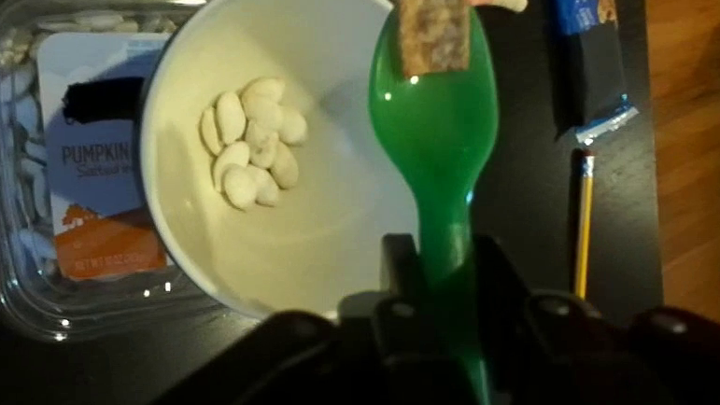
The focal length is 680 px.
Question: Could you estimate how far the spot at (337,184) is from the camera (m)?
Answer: Around 0.279 meters.

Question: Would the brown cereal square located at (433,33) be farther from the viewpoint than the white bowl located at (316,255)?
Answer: No.

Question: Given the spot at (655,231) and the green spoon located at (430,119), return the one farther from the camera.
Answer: The spot at (655,231).

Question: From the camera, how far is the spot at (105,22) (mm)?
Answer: Around 242 millimeters.

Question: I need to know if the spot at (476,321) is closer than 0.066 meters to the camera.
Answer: No.

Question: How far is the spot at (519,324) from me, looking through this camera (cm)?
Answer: Around 13.1 centimeters.

